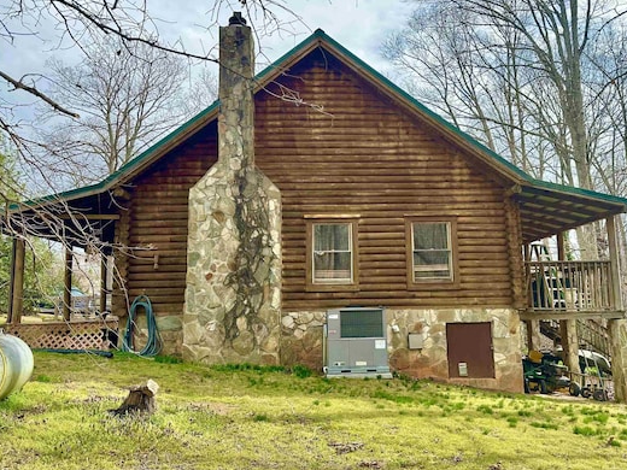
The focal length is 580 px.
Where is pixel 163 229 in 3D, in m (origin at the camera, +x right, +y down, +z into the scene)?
(-3.45, -0.13, 13.62)

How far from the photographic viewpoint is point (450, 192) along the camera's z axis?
13468 mm

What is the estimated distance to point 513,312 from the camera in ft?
42.7

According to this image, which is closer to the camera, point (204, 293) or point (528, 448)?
point (528, 448)

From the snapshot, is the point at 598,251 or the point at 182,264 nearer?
the point at 182,264

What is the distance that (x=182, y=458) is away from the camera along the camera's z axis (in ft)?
20.9

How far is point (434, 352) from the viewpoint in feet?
42.4

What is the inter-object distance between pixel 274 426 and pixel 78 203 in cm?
915

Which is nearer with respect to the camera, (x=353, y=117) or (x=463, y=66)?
(x=353, y=117)

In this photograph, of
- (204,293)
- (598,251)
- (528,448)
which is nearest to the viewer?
(528,448)

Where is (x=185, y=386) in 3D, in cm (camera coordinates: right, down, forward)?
(-218, 258, 1012)

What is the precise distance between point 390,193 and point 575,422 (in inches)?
247

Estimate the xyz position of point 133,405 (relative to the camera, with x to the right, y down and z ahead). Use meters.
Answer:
(-2.27, 2.15, 7.54)

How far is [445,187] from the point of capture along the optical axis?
13.5m

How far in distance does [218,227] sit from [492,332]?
6.54 meters

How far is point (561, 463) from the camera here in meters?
6.87

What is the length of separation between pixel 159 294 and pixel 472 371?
7.23 meters

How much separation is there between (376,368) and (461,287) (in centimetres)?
275

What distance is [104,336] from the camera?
13.7m

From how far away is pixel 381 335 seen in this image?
485 inches

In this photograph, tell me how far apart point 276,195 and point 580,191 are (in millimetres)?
6641

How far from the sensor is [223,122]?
43.5 feet

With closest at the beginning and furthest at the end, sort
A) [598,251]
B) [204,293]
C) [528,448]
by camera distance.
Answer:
[528,448] → [204,293] → [598,251]
